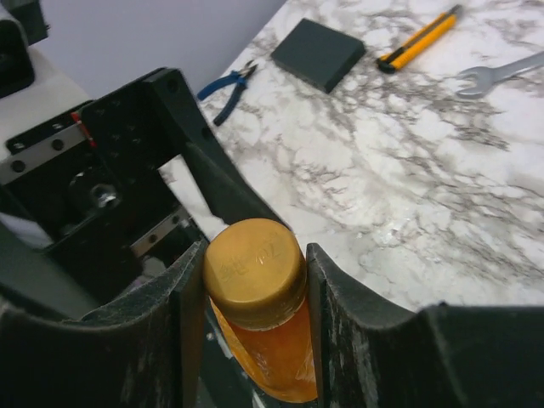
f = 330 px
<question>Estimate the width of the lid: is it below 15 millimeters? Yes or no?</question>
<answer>no</answer>
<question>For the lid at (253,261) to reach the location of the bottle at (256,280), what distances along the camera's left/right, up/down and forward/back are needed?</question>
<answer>right: 1 millimeter, down: 6 millimeters and back: 5 millimeters</answer>
